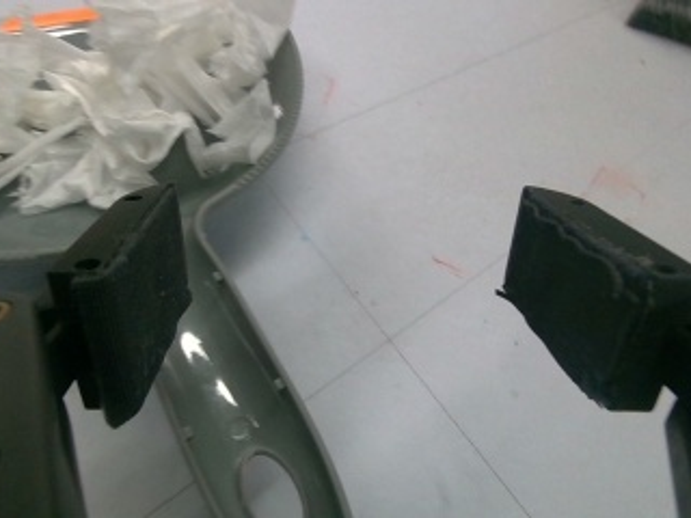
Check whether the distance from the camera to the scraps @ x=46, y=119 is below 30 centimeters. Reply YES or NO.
YES
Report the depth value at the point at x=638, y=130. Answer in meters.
~0.257 meters
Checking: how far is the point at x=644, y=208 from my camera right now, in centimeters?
~22.6 centimeters
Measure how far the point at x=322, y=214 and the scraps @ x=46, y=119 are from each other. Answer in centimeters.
~10.7 centimeters
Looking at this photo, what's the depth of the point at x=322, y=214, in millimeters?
~185 millimeters
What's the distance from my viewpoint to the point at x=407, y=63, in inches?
~9.6 inches
